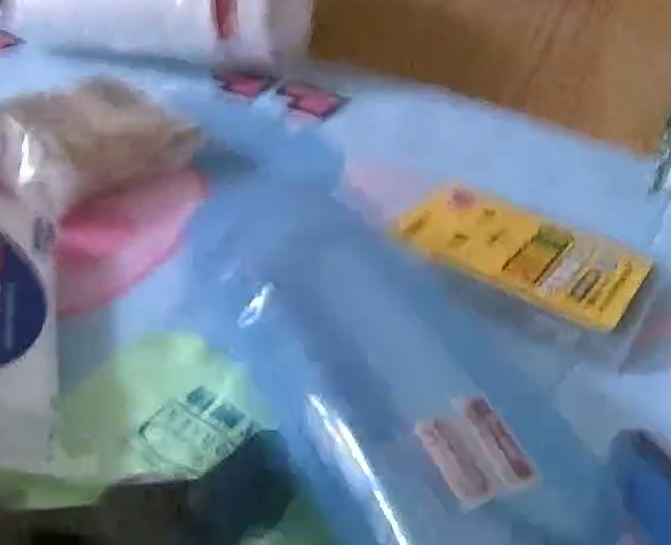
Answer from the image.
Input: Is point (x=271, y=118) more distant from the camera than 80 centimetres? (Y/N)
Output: N.
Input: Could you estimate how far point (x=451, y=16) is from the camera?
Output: 38.6 centimetres.
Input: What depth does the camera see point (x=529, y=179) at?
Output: 28.5 centimetres.
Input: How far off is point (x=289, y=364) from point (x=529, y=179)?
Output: 16.1 centimetres.
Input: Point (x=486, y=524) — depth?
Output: 11.9 centimetres.
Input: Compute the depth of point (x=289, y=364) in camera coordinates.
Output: 16.2 centimetres.
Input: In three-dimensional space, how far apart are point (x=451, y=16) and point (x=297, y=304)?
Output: 26.7 centimetres.
